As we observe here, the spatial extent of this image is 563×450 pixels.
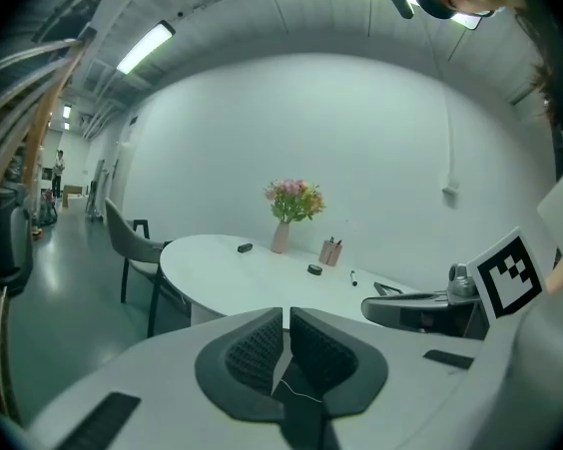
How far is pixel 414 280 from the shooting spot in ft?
2.01

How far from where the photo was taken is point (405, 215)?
2.106 feet

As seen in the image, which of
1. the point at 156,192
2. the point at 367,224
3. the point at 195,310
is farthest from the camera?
the point at 156,192

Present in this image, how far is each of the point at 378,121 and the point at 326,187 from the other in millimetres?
510

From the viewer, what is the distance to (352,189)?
72.6cm

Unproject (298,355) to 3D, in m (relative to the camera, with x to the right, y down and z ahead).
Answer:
(0.012, 0.092, 0.085)

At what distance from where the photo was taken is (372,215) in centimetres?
69.4

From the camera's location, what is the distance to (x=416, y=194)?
0.62 m

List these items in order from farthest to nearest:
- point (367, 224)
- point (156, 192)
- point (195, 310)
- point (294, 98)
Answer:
1. point (156, 192)
2. point (294, 98)
3. point (367, 224)
4. point (195, 310)

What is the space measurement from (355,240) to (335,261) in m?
0.18

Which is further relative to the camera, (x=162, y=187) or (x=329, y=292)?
(x=162, y=187)

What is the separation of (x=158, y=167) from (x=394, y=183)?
6.486 ft

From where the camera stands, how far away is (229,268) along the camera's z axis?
0.36m

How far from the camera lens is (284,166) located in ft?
2.76

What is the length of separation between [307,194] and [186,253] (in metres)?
0.47

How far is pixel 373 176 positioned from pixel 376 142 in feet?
0.66

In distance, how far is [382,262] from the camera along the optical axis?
67.2cm

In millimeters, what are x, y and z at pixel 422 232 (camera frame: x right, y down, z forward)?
(738, 32, 611)

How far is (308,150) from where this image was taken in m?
0.80

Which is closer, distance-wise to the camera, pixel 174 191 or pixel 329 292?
pixel 329 292

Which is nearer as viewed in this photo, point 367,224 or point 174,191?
point 367,224

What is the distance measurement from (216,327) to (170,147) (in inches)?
69.37

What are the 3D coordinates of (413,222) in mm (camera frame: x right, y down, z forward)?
(682, -24, 628)
